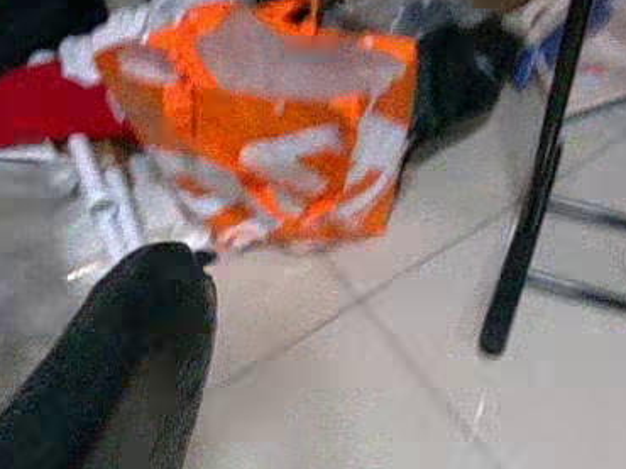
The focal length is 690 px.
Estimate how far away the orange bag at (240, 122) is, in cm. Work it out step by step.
Physical size ≈ 34.1 cm
Opposite edges: (135, 130), (412, 111)
Size in pixels = √((412 − 135)² + (130 − 111)²) = 278 px
Depth = focal length × physical size ÷ size in pixels = 690 × 34.1 ÷ 278 = 84.6 cm
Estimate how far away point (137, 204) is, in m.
1.002
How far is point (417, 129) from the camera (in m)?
1.005
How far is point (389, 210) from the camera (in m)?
0.973
